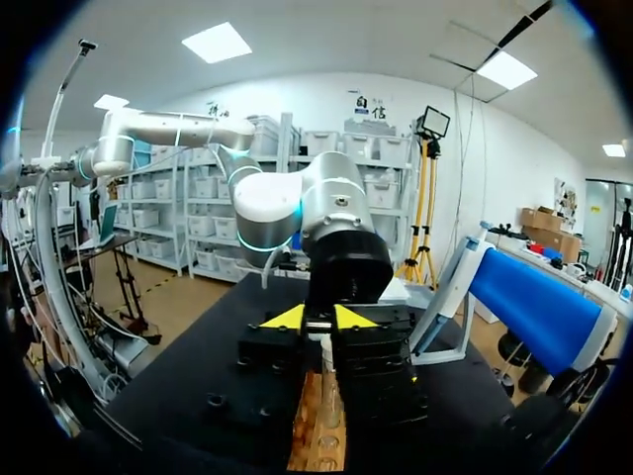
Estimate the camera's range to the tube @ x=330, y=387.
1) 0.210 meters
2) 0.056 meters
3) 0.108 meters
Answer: 1) 0.210 meters
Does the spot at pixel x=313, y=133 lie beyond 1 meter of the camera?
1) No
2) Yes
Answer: 2) Yes
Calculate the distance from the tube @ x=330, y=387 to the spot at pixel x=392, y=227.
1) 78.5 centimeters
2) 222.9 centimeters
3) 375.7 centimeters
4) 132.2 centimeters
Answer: 2) 222.9 centimeters
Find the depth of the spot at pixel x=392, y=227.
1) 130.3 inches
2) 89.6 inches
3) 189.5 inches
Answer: 2) 89.6 inches
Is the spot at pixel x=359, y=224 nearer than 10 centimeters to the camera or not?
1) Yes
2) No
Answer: 2) No
